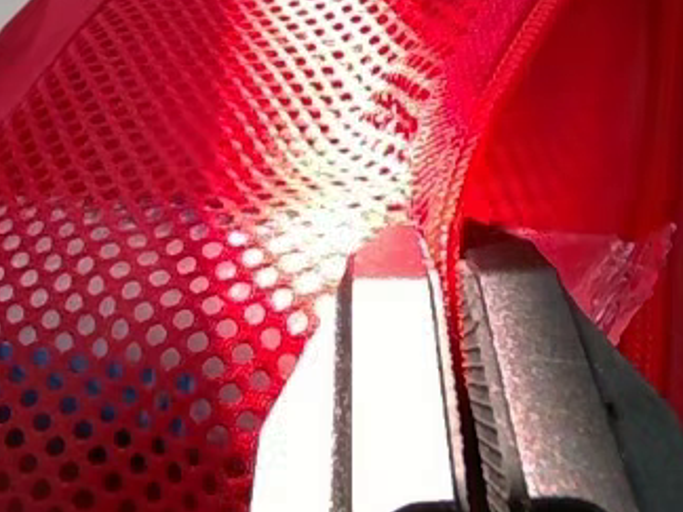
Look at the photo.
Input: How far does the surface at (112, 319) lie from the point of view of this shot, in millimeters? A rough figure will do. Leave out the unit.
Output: 118
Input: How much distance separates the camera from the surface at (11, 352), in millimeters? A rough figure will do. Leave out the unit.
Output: 120
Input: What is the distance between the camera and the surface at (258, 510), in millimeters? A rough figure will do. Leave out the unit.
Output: 64
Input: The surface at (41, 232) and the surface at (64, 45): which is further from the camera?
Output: surface at (64, 45)
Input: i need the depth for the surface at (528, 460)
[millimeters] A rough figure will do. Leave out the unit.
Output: 63
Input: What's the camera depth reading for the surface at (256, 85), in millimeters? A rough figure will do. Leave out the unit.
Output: 147
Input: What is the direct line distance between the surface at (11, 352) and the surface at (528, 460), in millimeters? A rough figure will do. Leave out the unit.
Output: 83
